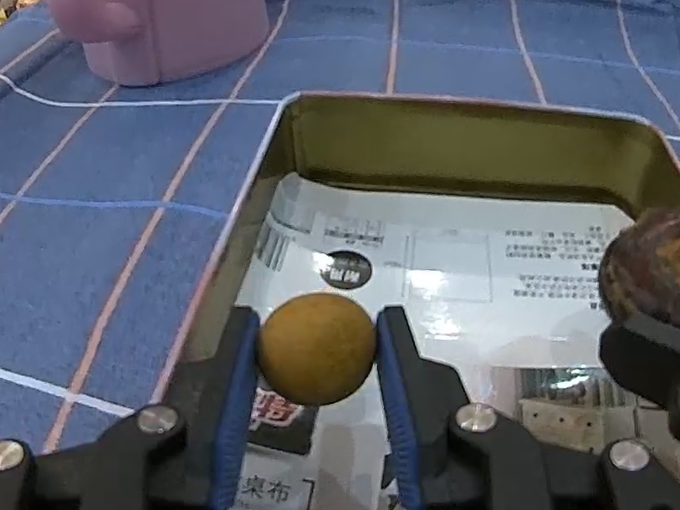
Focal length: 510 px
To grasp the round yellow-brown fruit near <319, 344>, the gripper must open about 25mm.
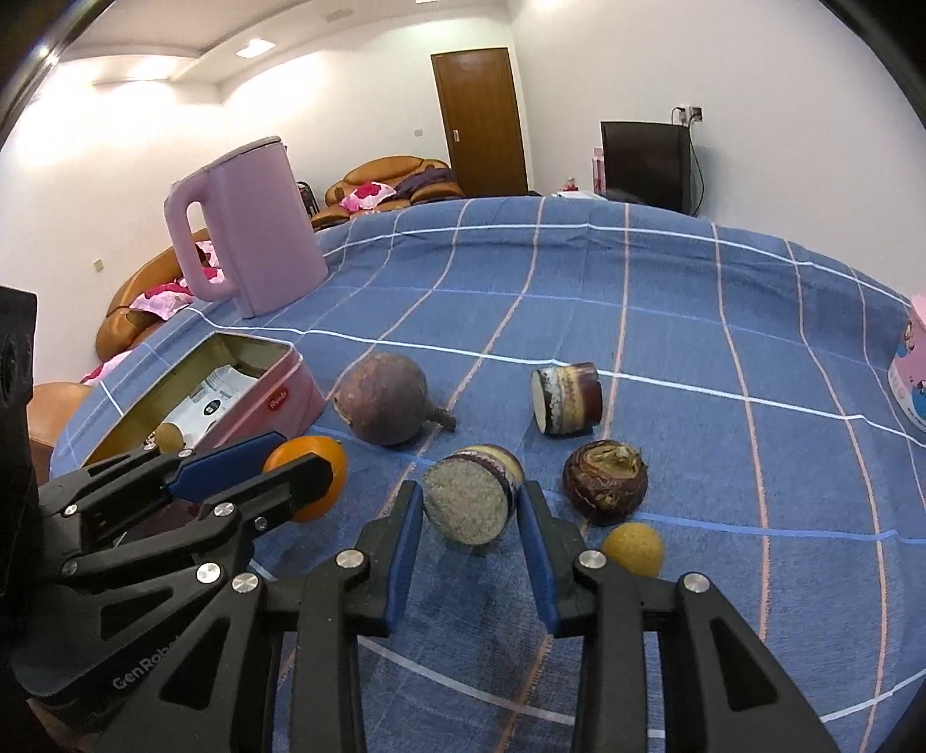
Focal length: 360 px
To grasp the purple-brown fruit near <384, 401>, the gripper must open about 45mm.
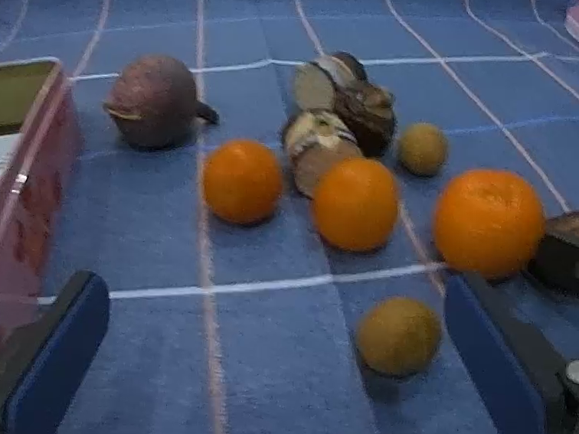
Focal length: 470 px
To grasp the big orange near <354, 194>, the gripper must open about 34mm.
